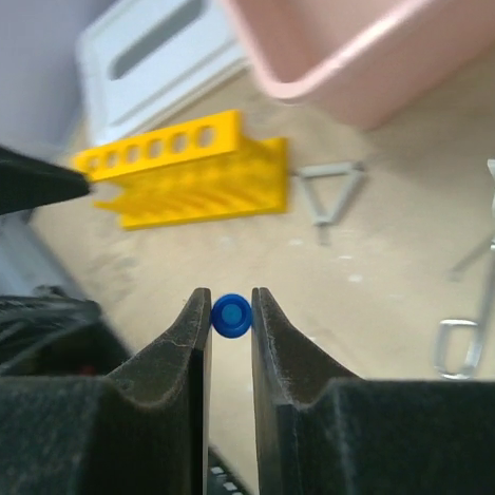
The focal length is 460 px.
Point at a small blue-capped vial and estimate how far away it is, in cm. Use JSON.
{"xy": [231, 317], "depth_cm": 13.4}
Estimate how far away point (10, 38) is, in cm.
61.6
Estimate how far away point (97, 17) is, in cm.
68.1
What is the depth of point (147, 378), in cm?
7.7
